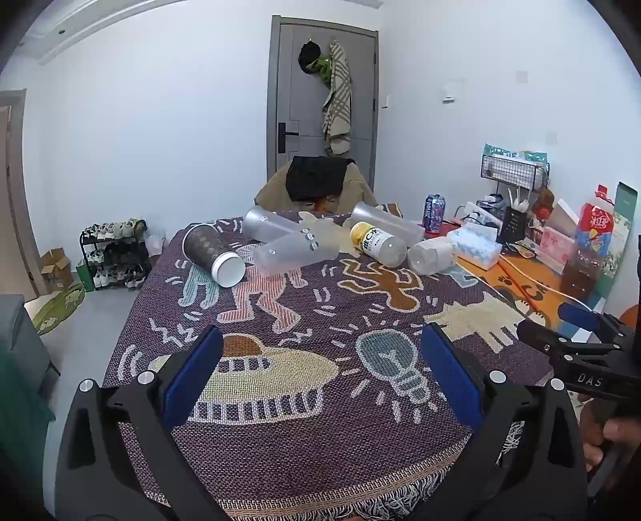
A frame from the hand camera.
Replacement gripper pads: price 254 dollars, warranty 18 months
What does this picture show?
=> It shows a robot gripper's view of a table covered with a patterned woven cloth, with several cups and bottles lying on it in a room.
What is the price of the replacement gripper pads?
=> The replacement gripper pads cost 254 dollars.
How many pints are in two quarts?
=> Four pints
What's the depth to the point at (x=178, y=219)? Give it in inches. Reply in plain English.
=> I'd say 67.1in.
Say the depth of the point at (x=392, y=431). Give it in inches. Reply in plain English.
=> I'd estimate 7.6in.
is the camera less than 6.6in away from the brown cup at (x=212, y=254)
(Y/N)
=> N
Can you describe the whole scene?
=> A table draped in a dark patterned cloth with a fringed edge holds several clear cups, a dark cup and a bottle, most of them lying on their sides. Behind it are a chair with clothing over its back, a grey door with items hanging on it, and a shoe rack to the left. On the right is a cluttered area with a wire basket, a drink can and a large bottle with a red cap, while black and blue gripper jaws fill the foreground.
